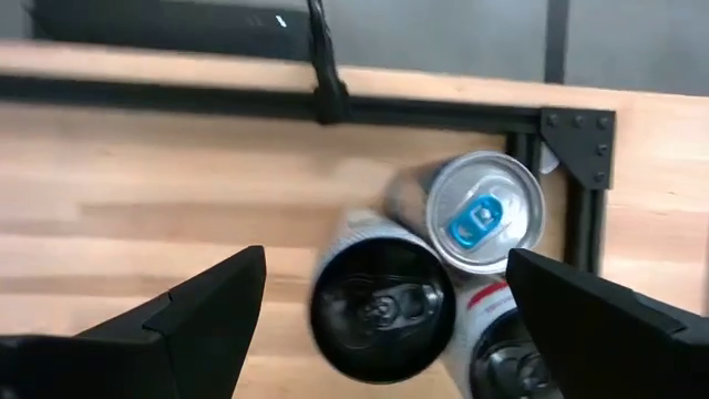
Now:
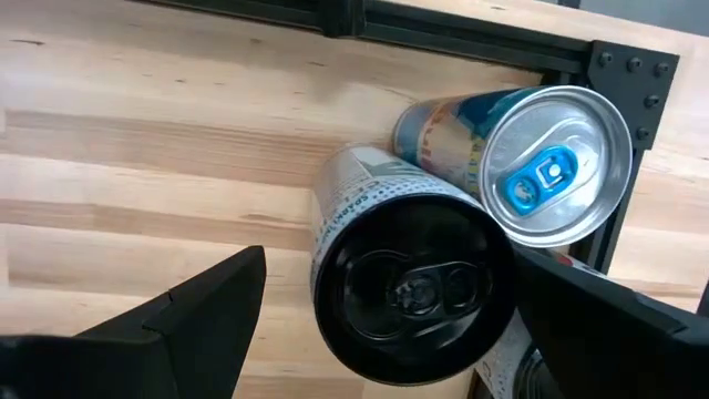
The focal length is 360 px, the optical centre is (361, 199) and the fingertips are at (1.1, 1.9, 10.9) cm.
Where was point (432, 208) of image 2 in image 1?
[389, 248]
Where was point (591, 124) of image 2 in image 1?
[507, 177]
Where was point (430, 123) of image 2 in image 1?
[405, 185]
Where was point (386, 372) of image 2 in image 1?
[365, 374]
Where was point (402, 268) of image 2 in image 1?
[370, 292]
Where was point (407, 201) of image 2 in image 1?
[367, 243]
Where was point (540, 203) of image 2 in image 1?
[479, 239]
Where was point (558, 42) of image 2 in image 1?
[513, 111]
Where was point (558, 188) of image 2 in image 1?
[492, 227]
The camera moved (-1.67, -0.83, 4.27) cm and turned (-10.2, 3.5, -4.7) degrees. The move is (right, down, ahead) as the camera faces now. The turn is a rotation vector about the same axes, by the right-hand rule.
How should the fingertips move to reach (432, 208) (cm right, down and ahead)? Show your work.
Match in image 1: (389, 248)
Lens distortion: small
Without the rotation = (389, 248) rotated by (10.2, -3.5, 4.7) degrees = (365, 185)
Shift in x = 365 − 432 = -67 px
Pixels from centre = 365 − 361 = 4 px
Depth = (focal length × move right − pixels from centre × move ahead) ÷ shift = (360 × (-1.67) − 4 × 4.27) ÷ (-67) = (-601.2 − 17.08) ÷ (-67) = -618.28 ÷ (-67) = 9.2 cm
Right of the camera = (x − centre x) × depth ÷ focal length = (432 − 361) × 9.2 ÷ 360 = 1.8 cm
Down from the camera = (y − centre y) × depth ÷ focal length = (208 − 199) × 9.2 ÷ 360 = 0.2 cm
From the fingertips = (right, down, depth) − fingertips = (1.8, 0.2, 9.2) − (1.1, 1.9, 10.9) = (0.7, -1.7, -1.7) cm
If I closed now, would that point be between the fingertips? no
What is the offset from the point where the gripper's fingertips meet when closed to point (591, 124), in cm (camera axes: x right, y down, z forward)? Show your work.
Match in image 1: (507, 177)
Lens distortion: small
Without the rotation = (507, 177) rotated by (10.2, -3.5, 4.7) degrees = (489, 124)
Shift in x = 489 − 591 = -102 px
Pixels from centre = 489 − 361 = 128 px
Depth = (focal length × move right − pixels from centre × move ahead) ÷ shift = (360 × (-1.67) − 128 × 4.27) ÷ (-102) = (-601.2 − 546.56) ÷ (-102) = -1147.76 ÷ (-102) = 11.3 cm
Right of the camera = (x − centre x) × depth ÷ focal length = (591 − 361) × 11.3 ÷ 360 = 7.2 cm
Down from the camera = (y − centre y) × depth ÷ focal length = (124 − 199) × 11.3 ÷ 360 = -2.4 cm
From the fingertips = (right, down, depth) − fingertips = (7.2, -2.4, 11.3) − (1.1, 1.9, 10.9) = (6.1, -4.3, 0.4) cm
If I closed now, would that point be between the fingertips? no
